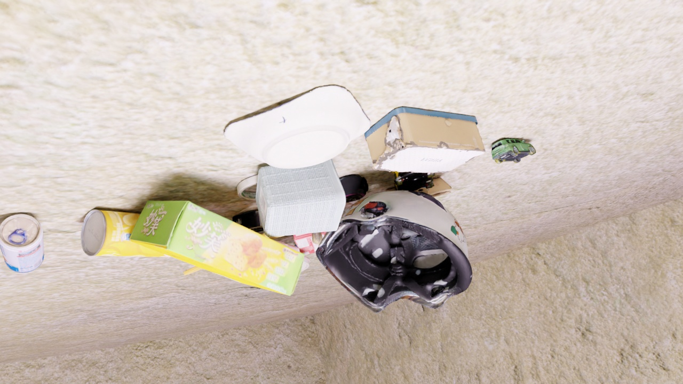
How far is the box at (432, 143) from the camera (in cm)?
70.5
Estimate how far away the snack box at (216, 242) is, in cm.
72.9
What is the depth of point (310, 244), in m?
1.105
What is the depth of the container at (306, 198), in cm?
72.6
